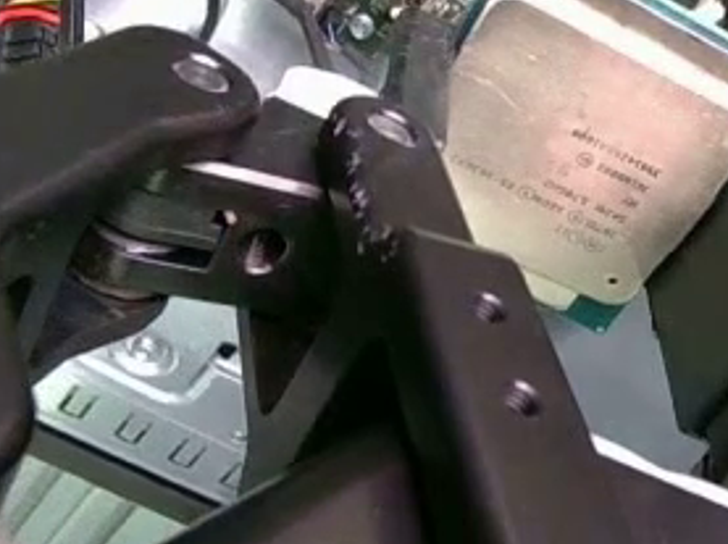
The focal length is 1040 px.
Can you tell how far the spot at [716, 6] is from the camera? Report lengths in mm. 297 mm
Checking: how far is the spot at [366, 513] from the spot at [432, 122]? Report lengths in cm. 6.2 cm
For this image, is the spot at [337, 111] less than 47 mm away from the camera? No
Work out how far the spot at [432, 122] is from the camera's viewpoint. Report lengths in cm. 12.4 cm
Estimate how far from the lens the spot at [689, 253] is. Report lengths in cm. 14.7 cm
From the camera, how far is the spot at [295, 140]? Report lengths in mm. 115 mm
